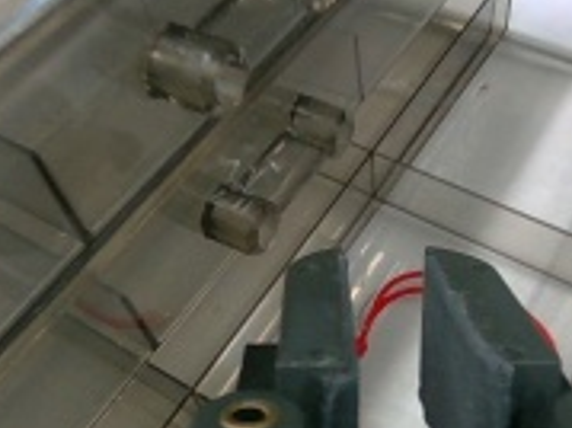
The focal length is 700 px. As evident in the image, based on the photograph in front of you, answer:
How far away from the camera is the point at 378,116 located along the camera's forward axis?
0.201 meters

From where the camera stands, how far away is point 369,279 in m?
0.174

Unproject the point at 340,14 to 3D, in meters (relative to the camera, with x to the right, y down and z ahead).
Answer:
(0.011, -0.038, 0.134)

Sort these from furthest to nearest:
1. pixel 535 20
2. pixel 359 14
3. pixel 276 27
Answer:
pixel 535 20 → pixel 359 14 → pixel 276 27

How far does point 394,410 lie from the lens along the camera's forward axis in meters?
0.152

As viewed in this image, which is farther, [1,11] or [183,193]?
[183,193]

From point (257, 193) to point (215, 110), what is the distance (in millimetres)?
31

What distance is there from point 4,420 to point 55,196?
0.034 m

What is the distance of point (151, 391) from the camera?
0.435ft

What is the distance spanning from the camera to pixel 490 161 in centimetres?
19.3

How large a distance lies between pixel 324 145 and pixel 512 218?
0.232 feet

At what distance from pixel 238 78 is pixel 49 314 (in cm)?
4.2

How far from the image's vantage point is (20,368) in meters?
0.098

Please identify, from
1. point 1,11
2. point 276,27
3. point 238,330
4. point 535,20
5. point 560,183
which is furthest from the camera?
point 535,20

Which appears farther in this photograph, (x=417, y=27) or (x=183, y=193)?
(x=417, y=27)

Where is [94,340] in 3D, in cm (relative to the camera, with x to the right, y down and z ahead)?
(-3.0, 2.0, 11.0)

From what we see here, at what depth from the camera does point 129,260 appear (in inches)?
4.33

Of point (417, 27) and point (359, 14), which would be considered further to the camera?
point (417, 27)

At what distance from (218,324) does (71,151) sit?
3.11 inches

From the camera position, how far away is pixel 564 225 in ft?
0.575

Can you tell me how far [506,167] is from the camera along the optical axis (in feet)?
0.623

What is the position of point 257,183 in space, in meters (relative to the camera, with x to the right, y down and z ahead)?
(-0.005, -0.005, 0.126)

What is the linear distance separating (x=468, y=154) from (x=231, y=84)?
0.381 feet
